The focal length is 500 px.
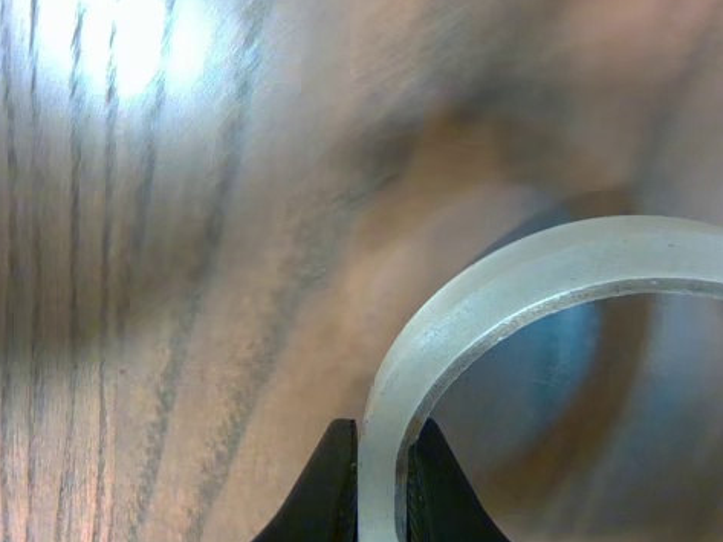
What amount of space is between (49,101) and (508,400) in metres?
0.111

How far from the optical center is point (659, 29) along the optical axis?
94 mm

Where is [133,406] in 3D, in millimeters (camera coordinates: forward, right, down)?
(107, -48, 29)

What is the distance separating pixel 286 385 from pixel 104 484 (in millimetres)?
47

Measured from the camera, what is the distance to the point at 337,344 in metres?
0.107

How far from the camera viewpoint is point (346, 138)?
0.094 meters

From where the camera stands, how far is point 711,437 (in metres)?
0.124

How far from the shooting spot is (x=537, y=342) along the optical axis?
0.365ft

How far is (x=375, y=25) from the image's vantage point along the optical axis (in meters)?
0.089

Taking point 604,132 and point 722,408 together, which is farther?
point 722,408

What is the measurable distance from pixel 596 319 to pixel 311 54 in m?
0.083

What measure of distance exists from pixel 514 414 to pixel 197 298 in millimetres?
76

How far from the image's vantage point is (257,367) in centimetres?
10.7

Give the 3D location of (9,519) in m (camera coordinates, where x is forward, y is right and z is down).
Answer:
(0.112, -0.078, 0.055)

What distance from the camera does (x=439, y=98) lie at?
0.094 meters

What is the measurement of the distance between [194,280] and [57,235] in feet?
0.086

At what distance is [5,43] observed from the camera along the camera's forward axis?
0.085 m

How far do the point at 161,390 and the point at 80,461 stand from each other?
25mm

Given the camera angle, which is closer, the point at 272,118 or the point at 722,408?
the point at 272,118

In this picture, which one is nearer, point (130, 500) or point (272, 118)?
point (272, 118)

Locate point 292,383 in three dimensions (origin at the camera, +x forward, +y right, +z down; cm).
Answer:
(10.8, -1.5, 2.5)
